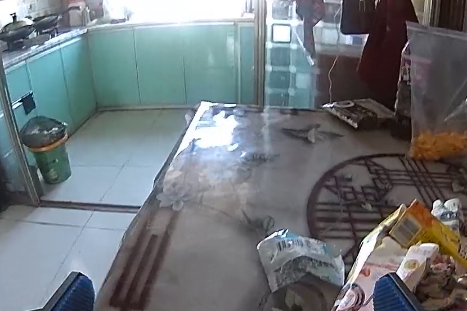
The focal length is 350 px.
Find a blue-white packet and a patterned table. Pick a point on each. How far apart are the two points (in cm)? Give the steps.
Blue-white packet: at (299, 261), depth ≈ 36.7 cm
Patterned table: at (178, 269), depth ≈ 39.4 cm
Difference in the image plane ≈ 13.8 cm
Depth difference = 39.4 - 36.7 = 2.7 cm
Straight-line distance = √(difference in the image plane² + depth difference²) = √(13.8² + 2.7²) = 14.1 cm
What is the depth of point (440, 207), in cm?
41.6
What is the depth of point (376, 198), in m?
0.506
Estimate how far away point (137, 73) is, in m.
2.705
